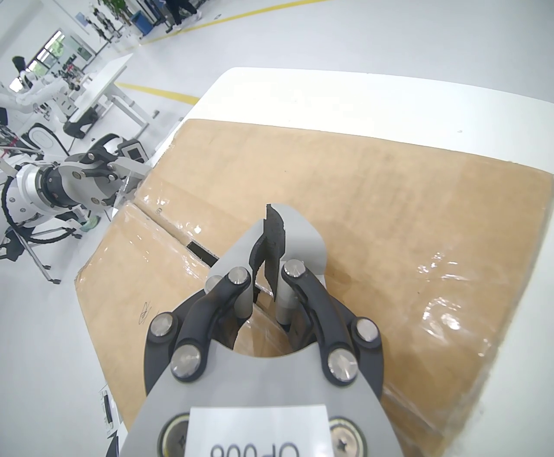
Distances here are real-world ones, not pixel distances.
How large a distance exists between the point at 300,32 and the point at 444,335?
2303 millimetres

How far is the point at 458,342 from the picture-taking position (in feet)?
0.255

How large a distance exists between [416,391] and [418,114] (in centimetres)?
33.9

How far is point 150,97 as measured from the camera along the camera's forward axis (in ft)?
8.059

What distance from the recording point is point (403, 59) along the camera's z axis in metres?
1.117

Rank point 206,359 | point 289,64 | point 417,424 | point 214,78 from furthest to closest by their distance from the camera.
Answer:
point 214,78, point 289,64, point 417,424, point 206,359

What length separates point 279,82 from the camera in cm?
47.6

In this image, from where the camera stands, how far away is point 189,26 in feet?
10.200

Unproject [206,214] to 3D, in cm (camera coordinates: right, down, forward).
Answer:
(-5.4, -0.3, 17.4)

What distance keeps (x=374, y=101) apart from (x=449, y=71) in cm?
113.5

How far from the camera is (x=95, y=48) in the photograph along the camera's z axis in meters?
4.357

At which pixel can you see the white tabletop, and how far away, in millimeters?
[346,94], 364 millimeters

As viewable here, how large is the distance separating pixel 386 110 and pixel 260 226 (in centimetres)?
32.3

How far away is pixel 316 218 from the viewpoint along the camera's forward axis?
0.427 ft

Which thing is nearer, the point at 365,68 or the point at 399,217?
the point at 399,217

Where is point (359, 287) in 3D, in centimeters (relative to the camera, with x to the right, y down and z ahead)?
(4.7, 3.6, 10.6)

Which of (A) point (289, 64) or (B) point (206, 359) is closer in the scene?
(B) point (206, 359)

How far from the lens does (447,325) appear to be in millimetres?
82
